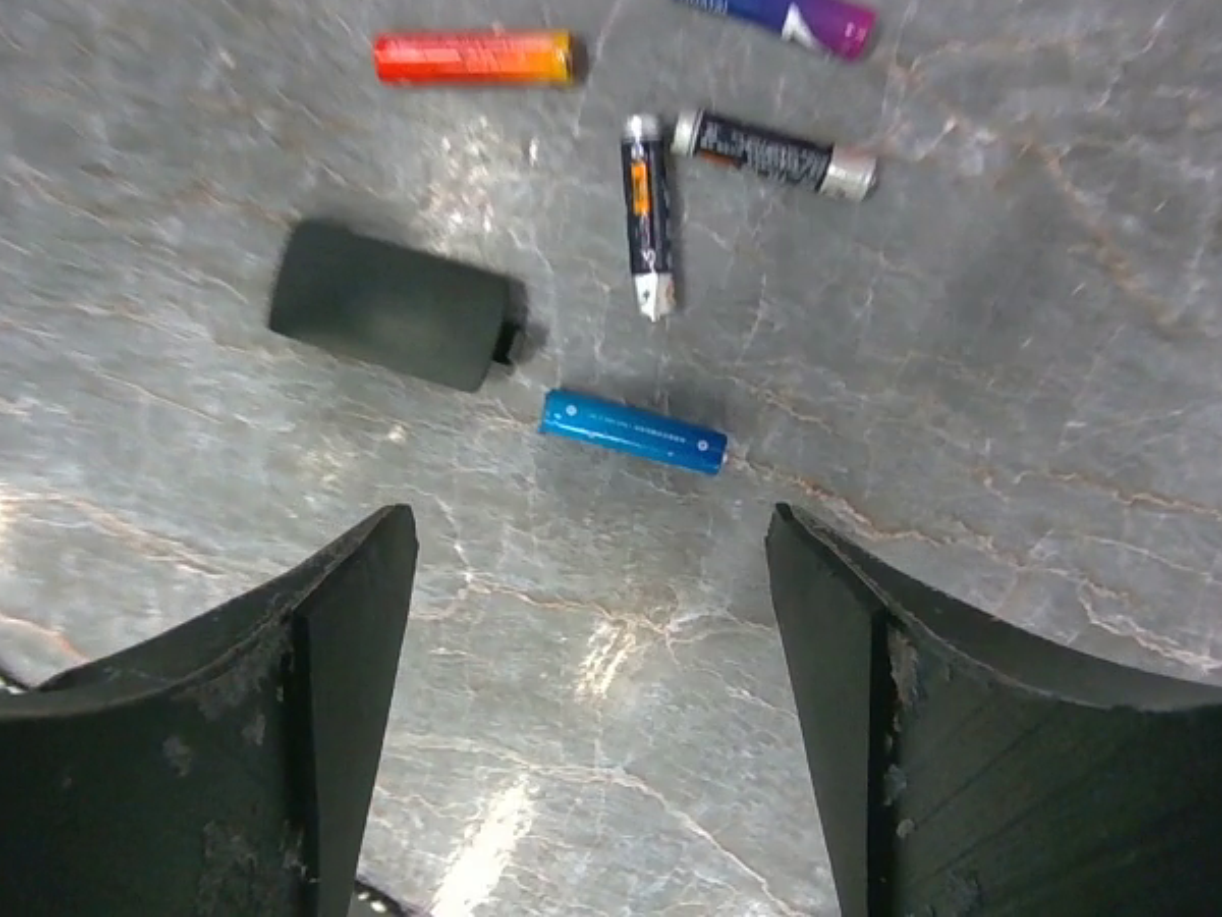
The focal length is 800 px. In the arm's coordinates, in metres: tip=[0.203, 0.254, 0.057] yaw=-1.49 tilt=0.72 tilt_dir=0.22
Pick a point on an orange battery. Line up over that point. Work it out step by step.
Orange battery: at (436, 56)
Going straight down, the gripper lands at: (611, 472)
Offset right in the image ≈ -0.036 m
Offset up in the image ≈ 0.093 m
Image right, in the arm's axes = (cos(yaw), sin(yaw)) = (cos(-1.49), sin(-1.49)) = (0.081, -0.997)
Image up, in the arm's axes = (-sin(yaw), cos(yaw)) = (0.997, 0.081)
Move = offset right * image right + offset up * image up = -0.036 * (0.081, -0.997) + 0.093 * (0.997, 0.081) = (0.090, 0.043) m
Goal = tip + move = (0.203, 0.254) + (0.090, 0.043) = (0.293, 0.297) m
Distance to move = sqrt(0.090^2 + 0.043^2) = 0.100 m
Lined up to begin with (within 0.02 m)? 0.100 >= 0.02, so no
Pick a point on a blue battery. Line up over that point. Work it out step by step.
Blue battery: at (573, 416)
Going straight down, the gripper lands at: (611, 472)
Offset right in the image ≈ -0.007 m
Offset up in the image ≈ 0.016 m
Image right, in the arm's axes = (cos(yaw), sin(yaw)) = (cos(-1.49), sin(-1.49)) = (0.081, -0.997)
Image up, in the arm's axes = (-sin(yaw), cos(yaw)) = (0.997, 0.081)
Move = offset right * image right + offset up * image up = -0.007 * (0.081, -0.997) + 0.016 * (0.997, 0.081) = (0.015, 0.008) m
Goal = tip + move = (0.203, 0.254) + (0.015, 0.008) = (0.218, 0.262) m
Distance to move = sqrt(0.015^2 + 0.008^2) = 0.017 m
Lined up to begin with (within 0.02 m)? 0.017 < 0.02, so yes
